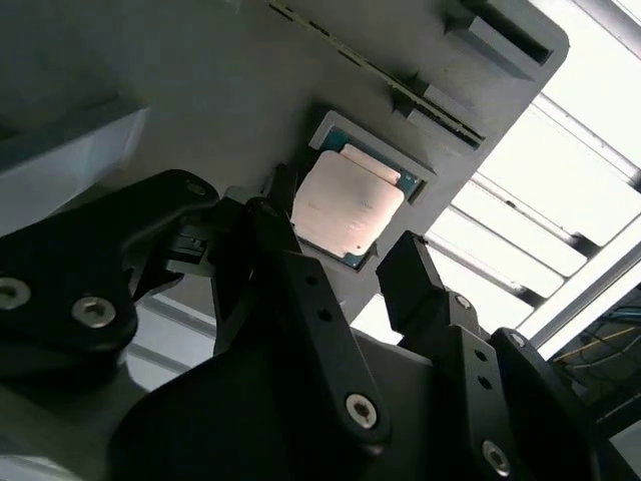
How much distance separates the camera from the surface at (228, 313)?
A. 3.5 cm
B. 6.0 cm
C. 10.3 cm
C.
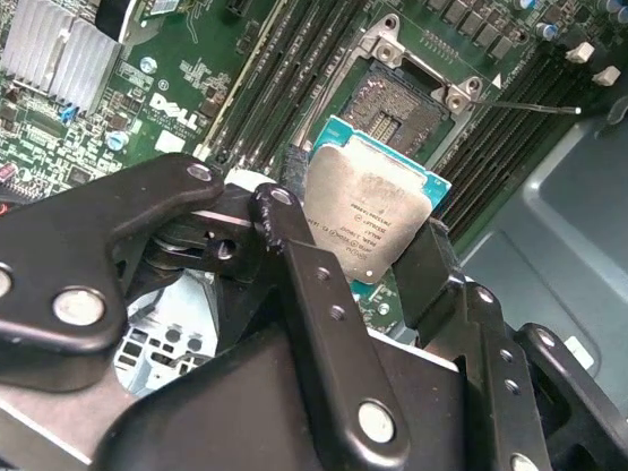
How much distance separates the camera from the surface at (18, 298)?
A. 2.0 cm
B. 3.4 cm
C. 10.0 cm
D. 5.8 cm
D.
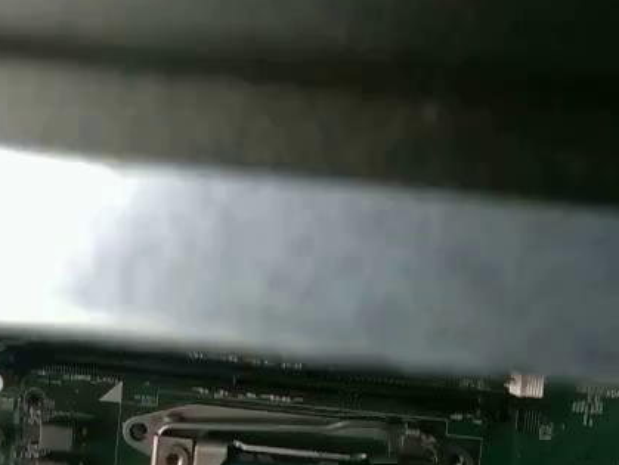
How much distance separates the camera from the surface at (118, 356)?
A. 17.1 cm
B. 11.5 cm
A.
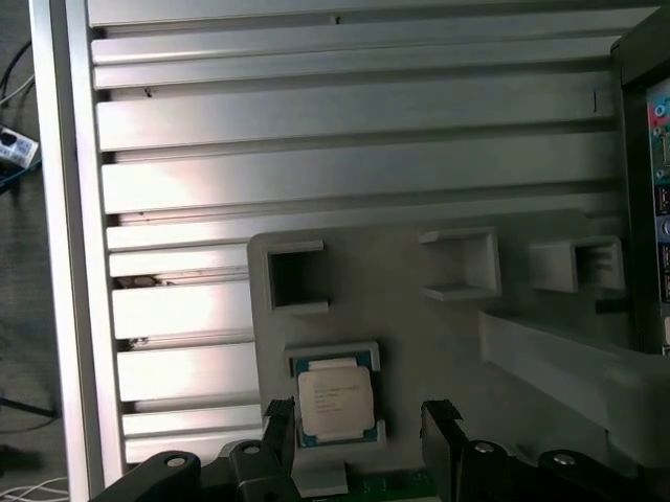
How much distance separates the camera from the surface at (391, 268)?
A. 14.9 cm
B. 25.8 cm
B.
